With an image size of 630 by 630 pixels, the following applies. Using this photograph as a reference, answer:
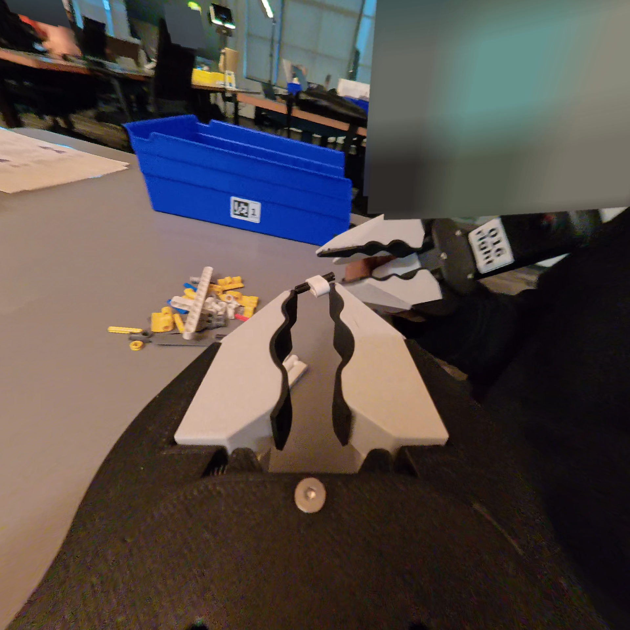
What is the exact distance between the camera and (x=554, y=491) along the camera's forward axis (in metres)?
0.18

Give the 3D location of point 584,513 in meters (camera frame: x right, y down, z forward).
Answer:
(0.166, 0.122, 0.162)

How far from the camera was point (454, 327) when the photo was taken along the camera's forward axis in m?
0.31

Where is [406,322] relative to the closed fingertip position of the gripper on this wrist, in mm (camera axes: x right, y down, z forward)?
(104, 22, 149)

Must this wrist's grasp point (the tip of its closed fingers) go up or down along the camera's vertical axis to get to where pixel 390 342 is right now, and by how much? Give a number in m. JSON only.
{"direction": "down", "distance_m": 0.024}

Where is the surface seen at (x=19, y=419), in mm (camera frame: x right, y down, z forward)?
(-171, 61, 153)

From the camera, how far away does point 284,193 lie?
1.159 ft

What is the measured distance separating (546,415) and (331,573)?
251mm

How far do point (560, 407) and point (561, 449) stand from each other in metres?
0.03

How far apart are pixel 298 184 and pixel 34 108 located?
8.862 feet

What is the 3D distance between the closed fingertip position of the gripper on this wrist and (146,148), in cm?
32.9

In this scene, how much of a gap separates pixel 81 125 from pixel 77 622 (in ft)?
14.11

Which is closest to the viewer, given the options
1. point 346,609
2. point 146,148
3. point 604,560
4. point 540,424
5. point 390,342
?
point 346,609

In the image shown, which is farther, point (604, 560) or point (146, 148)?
point (146, 148)

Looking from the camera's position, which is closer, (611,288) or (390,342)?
(390,342)

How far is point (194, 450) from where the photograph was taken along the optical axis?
61 millimetres

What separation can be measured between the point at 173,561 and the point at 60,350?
0.22 metres

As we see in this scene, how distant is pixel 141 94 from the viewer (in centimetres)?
210.9

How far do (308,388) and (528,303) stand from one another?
25.5cm

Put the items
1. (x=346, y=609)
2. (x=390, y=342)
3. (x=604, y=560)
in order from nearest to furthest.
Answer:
(x=346, y=609) < (x=390, y=342) < (x=604, y=560)

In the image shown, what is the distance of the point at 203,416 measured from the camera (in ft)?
0.23

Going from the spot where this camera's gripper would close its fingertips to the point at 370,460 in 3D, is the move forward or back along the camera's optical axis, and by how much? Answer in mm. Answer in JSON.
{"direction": "back", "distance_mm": 94}

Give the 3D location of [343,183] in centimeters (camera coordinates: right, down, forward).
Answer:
(3.7, -16.8, 33.9)

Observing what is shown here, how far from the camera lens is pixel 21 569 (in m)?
0.11

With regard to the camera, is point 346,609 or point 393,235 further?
point 393,235

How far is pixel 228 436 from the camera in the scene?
0.06 metres

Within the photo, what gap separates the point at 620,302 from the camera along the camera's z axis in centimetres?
16.5
